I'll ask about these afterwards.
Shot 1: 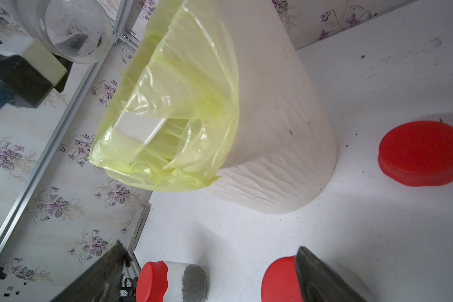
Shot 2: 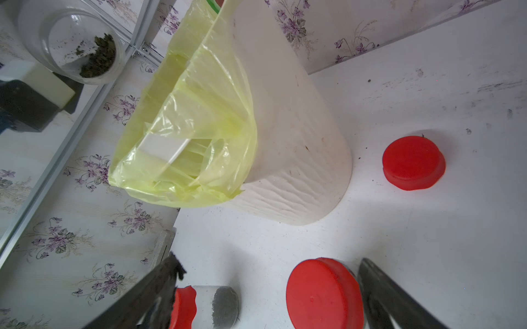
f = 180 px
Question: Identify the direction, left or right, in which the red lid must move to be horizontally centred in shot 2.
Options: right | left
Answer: left

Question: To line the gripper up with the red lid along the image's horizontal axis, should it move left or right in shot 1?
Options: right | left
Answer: left

